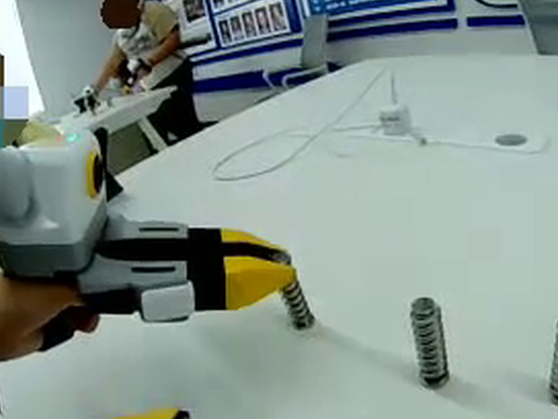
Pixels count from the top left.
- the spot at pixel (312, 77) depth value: 278cm
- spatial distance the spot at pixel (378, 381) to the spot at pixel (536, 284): 13cm
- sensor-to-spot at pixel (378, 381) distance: 23cm
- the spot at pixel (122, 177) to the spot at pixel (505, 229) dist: 72cm
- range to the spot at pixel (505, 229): 32cm
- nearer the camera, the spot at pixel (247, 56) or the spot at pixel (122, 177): The spot at pixel (122, 177)
